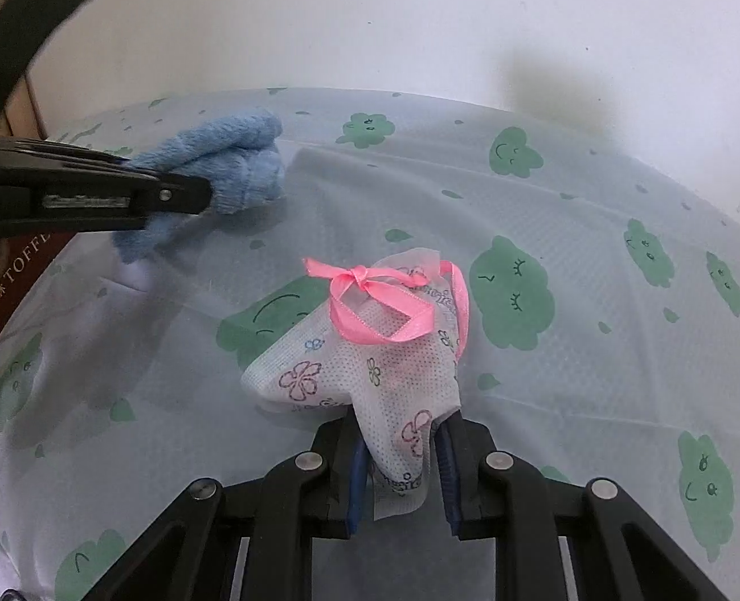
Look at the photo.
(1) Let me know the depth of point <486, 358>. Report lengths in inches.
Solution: 5.3 in
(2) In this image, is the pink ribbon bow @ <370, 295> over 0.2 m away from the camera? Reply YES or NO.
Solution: NO
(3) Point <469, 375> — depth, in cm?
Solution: 13.1 cm
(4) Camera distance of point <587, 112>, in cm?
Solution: 24.5 cm
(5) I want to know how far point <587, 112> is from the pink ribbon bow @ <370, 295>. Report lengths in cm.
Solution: 29.5 cm
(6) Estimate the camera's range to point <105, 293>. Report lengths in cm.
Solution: 16.0 cm
